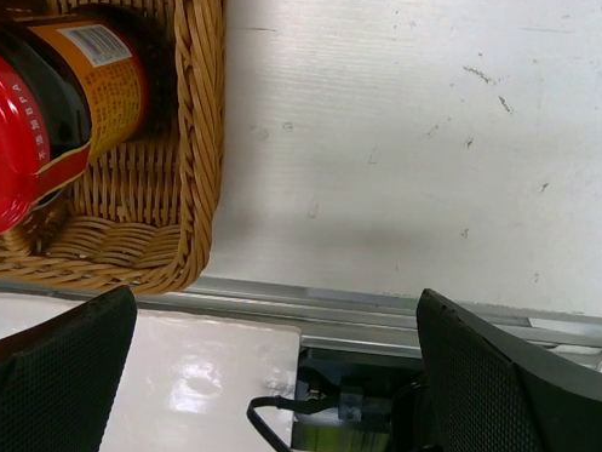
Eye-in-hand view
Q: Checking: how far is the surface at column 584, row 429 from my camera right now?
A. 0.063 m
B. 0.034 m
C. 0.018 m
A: A
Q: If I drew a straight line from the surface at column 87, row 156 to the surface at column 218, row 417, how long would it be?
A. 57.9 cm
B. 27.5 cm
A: B
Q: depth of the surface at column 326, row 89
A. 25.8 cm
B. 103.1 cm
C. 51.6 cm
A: A
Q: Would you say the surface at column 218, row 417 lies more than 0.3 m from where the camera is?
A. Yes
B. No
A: A
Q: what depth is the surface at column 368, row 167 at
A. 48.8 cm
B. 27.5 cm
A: B
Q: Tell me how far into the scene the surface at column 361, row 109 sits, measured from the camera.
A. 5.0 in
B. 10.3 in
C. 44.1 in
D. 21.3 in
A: B
